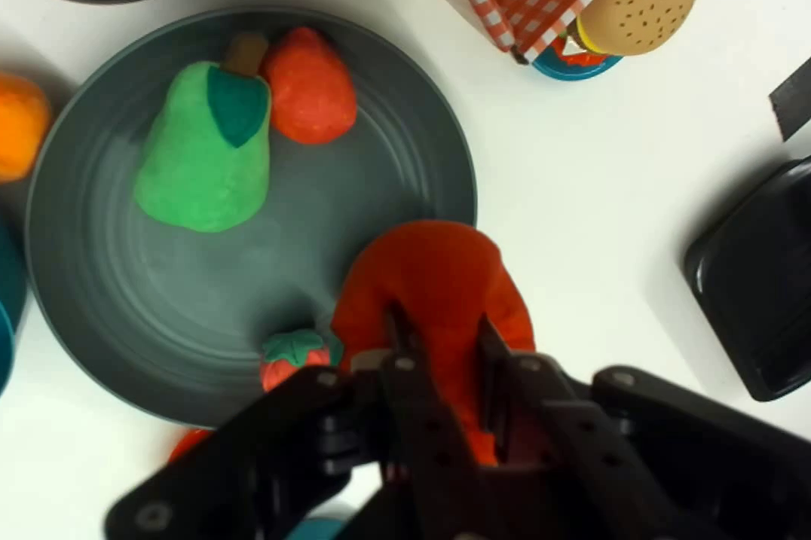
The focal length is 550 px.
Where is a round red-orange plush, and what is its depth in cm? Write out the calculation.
Pixel: (303, 70)
Edges: (298, 28), (319, 143)
Span in the image = √((319 − 298)² + (143 − 28)²) = 117 px
Real span ≈ 5.5 cm
Depth = focal length × real span ÷ span in the image = 550 × 5.5 ÷ 117 = 25.9 cm
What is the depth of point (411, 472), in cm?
8.6
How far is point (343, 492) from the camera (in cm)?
47.4
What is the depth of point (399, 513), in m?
0.085
